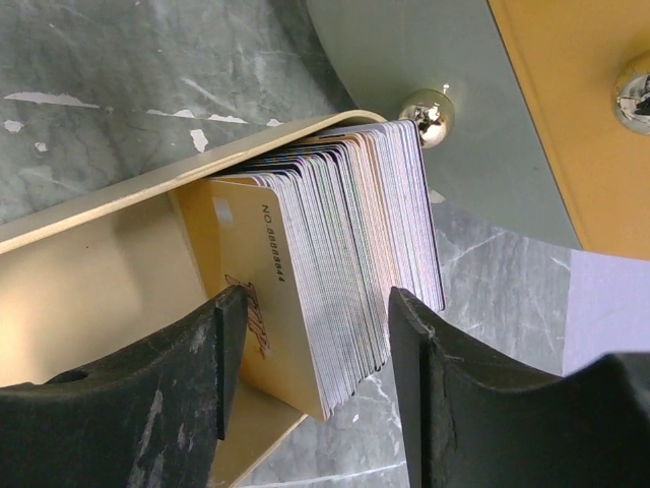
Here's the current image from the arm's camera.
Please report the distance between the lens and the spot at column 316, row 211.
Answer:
139 mm
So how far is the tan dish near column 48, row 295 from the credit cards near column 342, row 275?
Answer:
94 mm
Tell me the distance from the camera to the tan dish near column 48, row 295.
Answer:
139 mm
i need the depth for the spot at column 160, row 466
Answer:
75 mm
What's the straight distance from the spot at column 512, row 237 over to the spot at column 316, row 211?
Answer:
293 mm
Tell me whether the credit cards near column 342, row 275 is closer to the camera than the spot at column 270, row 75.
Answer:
yes
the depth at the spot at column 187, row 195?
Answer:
155 mm
